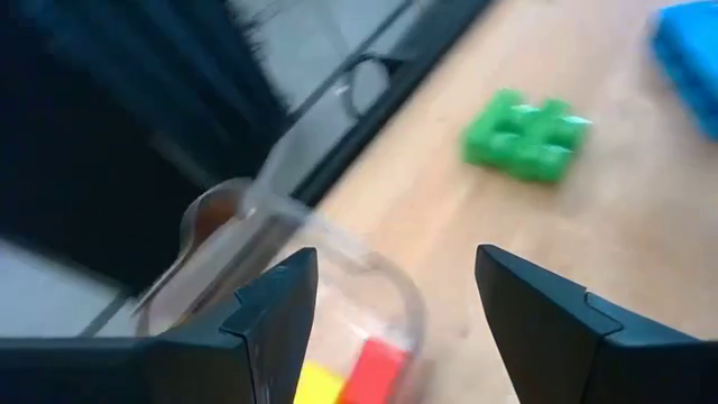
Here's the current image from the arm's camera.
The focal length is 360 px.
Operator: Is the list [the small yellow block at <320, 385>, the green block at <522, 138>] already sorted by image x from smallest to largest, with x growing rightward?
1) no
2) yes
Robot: 2)
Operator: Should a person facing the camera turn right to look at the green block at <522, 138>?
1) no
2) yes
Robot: 1)
